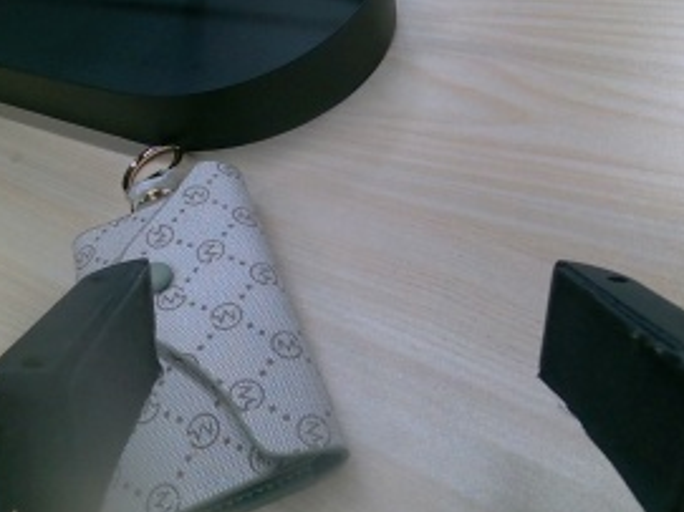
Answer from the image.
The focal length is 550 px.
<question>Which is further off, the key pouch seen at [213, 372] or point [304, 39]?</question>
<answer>From the camera's viewpoint, the farther of the key pouch seen at [213, 372] and point [304, 39] is point [304, 39].</answer>
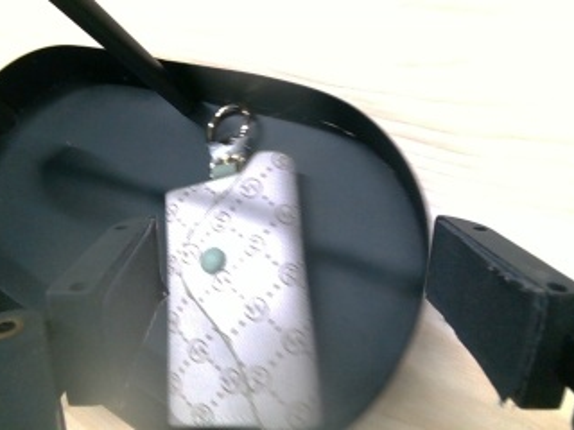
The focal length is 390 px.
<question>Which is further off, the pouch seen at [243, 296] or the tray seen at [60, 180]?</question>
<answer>From the camera's viewpoint, the farther of the pouch seen at [243, 296] and the tray seen at [60, 180] is the tray.</answer>
